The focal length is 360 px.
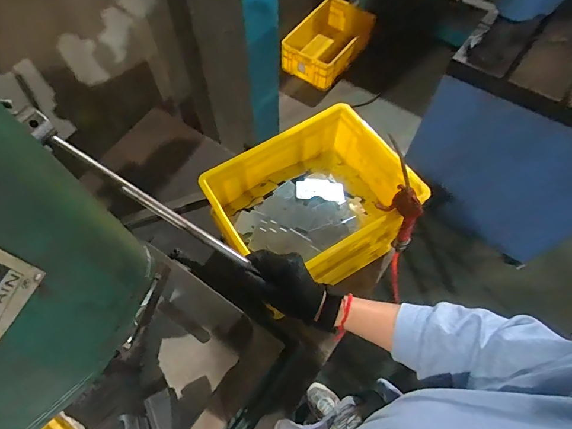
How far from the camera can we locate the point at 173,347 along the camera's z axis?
1.585ft

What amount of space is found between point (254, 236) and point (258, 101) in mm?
664

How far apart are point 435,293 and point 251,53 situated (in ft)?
3.99

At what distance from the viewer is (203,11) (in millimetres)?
1106

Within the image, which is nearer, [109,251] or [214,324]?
[109,251]

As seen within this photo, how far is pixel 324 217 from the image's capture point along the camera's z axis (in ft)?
2.35

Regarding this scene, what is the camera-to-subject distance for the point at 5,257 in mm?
138

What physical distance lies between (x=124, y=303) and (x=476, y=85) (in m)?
1.27

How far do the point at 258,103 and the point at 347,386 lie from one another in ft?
3.44

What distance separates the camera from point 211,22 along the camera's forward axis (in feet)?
3.69

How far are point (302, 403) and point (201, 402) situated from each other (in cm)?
97.4

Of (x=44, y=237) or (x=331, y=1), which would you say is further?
(x=331, y=1)

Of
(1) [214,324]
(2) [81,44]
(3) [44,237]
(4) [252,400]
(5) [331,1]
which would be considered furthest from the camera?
(5) [331,1]

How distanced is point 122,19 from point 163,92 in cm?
34.0

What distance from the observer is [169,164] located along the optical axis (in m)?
0.99

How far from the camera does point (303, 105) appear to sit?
2.24 metres

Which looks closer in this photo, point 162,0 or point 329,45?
point 162,0

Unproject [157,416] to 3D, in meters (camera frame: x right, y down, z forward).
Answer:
(-0.147, 0.232, 0.390)

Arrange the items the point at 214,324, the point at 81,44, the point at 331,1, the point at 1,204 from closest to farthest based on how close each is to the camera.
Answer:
the point at 1,204
the point at 214,324
the point at 81,44
the point at 331,1

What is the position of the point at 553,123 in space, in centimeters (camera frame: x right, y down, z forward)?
(78.0, -26.3, 114.6)

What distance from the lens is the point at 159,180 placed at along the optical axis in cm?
100.2

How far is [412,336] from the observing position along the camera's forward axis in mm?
436

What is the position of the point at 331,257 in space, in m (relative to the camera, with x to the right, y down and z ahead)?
(0.084, 0.082, 0.683)
